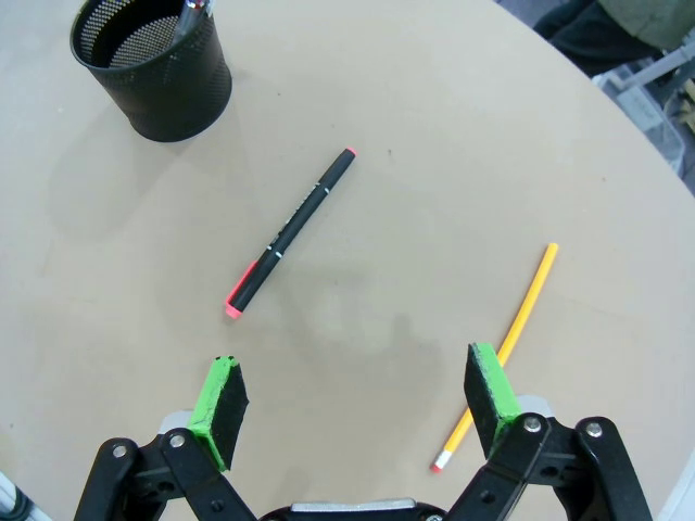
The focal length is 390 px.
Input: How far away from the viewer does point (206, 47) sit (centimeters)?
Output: Roughly 18.0 centimeters from the viewpoint.
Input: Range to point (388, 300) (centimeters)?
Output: Roughly 25.3 centimeters from the viewpoint.
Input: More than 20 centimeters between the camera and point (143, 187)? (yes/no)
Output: Yes.
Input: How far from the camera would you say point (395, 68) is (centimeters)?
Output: Roughly 26.8 centimeters from the viewpoint.
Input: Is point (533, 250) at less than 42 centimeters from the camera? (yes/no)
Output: Yes.
